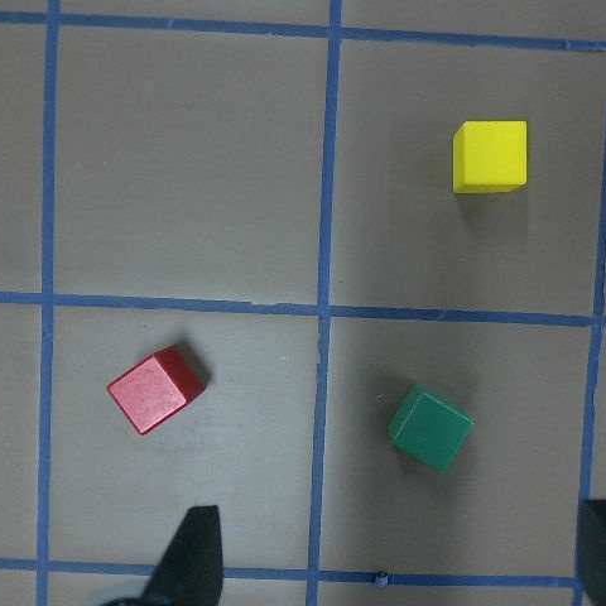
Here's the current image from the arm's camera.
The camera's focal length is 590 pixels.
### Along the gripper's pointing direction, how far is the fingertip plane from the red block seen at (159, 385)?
Still 0.298 m.

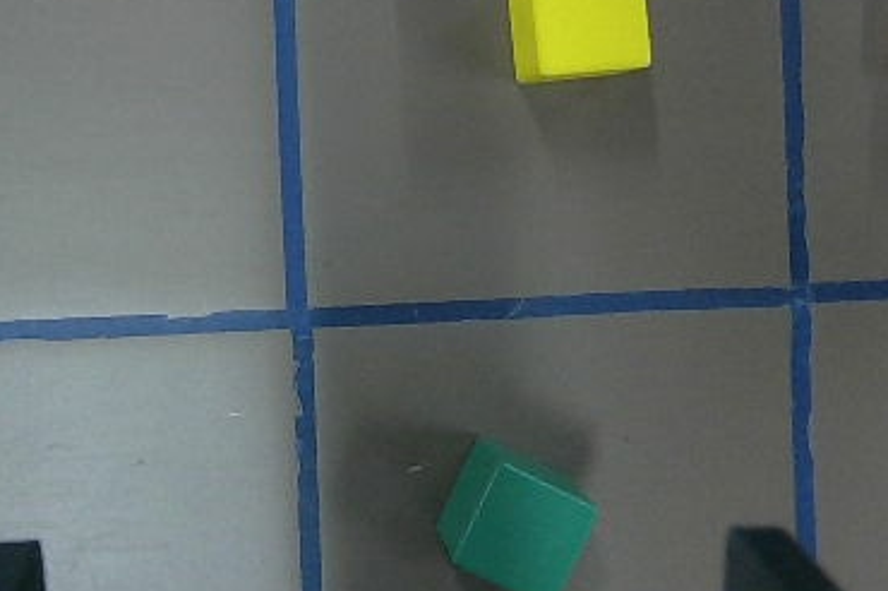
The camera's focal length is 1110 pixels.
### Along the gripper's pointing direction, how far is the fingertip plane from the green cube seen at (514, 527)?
Still 0.307 m.

